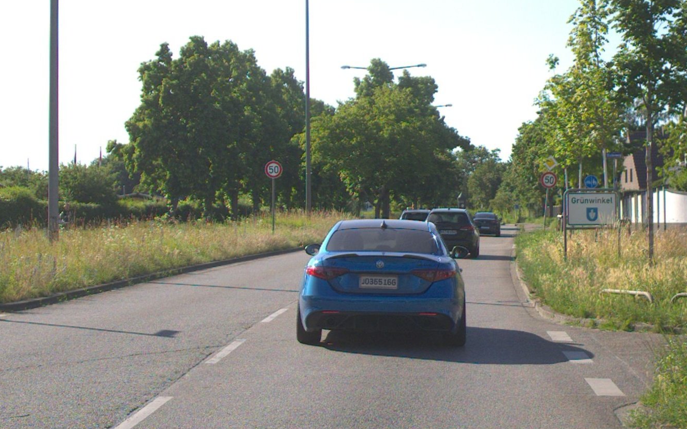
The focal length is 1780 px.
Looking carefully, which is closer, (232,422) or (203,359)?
(232,422)

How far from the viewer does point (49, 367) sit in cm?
1737

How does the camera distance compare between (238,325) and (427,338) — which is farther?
(238,325)

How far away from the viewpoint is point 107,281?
31.6m

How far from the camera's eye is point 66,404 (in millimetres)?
14239

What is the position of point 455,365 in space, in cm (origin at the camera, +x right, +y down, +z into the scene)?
(114, 152, 1802)

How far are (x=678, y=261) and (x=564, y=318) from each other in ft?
13.4

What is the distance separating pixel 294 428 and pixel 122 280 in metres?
20.1

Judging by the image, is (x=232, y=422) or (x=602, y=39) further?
(x=602, y=39)

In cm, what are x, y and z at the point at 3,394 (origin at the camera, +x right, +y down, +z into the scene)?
(-283, 149, 1484)

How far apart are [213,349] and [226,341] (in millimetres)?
642

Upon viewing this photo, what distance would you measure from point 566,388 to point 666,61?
12.6m

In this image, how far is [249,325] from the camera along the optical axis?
23005mm

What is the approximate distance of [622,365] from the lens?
60.1 ft

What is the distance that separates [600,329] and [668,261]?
4.60 m

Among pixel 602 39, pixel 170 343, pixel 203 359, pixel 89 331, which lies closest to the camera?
pixel 203 359

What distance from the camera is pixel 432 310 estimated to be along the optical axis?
18.4 m

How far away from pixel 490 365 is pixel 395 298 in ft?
3.98

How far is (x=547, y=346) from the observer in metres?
20.4

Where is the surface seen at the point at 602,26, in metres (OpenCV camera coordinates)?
(5.38, -3.89, 36.85)

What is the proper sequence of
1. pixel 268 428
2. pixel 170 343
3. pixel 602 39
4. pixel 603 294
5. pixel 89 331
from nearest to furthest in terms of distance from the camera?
pixel 268 428 < pixel 170 343 < pixel 89 331 < pixel 603 294 < pixel 602 39

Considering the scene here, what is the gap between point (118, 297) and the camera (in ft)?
96.8

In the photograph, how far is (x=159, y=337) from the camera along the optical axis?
20.9m
